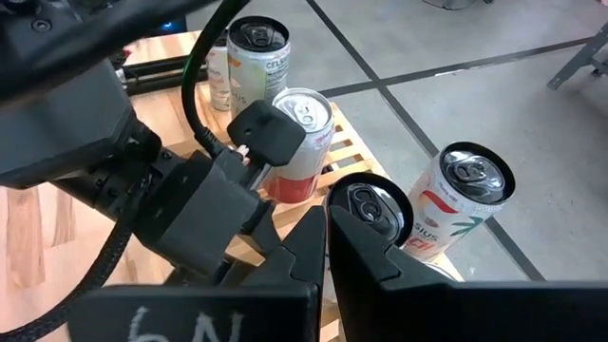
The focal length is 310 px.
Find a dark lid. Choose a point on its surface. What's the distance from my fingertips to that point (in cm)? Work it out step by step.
Where the fingertips would meet: pixel (331, 220), depth ≈ 10.9 cm
Dark lid: pixel (258, 33), depth ≈ 27.2 cm
Ahead = object depth - fingertip depth = 27.2 - 10.9 = 16.3 cm
Right of the fingertips ≈ -4.8 cm
Down from the fingertips ≈ -13.7 cm
Total distance = √(ahead² + right² + down²) = √(16.3² + (-4.8)² + (-13.7)²) = 21.8 cm
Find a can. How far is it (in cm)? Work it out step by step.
Location: (463, 189)
Opposite edges: (427, 168), (472, 229)
Apparent span = √((472 - 427)² + (229 - 168)²) = 76 px
Actual span ≈ 5.5 cm
Distance from the camera = focal length × actual span / apparent span = 310 × 5.5 / 76 = 22.4 cm
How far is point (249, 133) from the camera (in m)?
0.22
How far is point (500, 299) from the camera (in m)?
0.04
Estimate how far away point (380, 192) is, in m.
0.20
